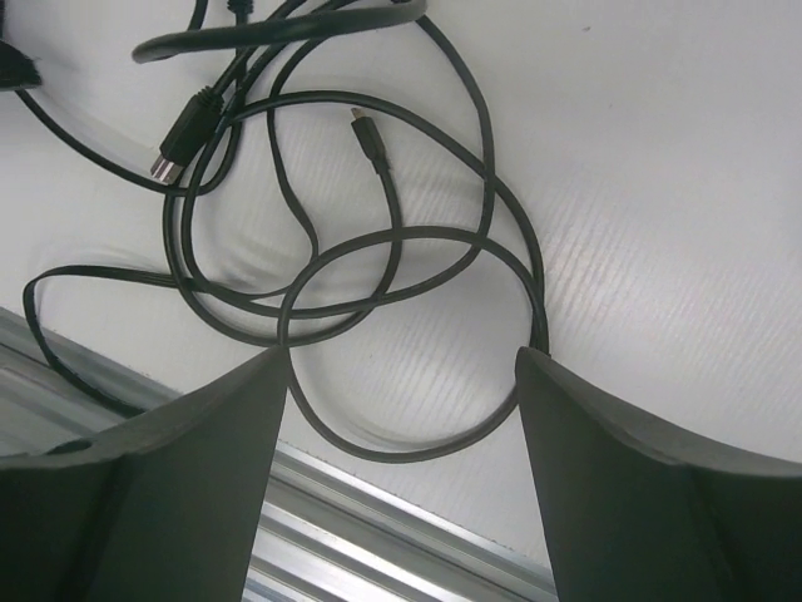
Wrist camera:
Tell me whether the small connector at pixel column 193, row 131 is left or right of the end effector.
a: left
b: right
a
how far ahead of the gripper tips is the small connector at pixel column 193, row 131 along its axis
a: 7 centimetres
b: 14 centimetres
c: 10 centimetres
b
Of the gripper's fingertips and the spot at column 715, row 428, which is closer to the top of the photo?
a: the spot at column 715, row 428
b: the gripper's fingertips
b
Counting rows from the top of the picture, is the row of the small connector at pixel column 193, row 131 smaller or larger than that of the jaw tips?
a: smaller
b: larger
a
